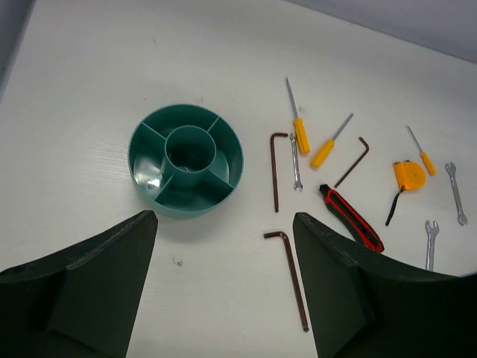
Edge to edge, the teal bowl spans 155mm.
The estimated depth of the teal bowl from the camera is 419mm.
The distance from the camera to the red-and-black utility knife comes out to 501mm.
In camera coordinates, the small silver wrench at pixel <299, 186> has a depth of 509mm.
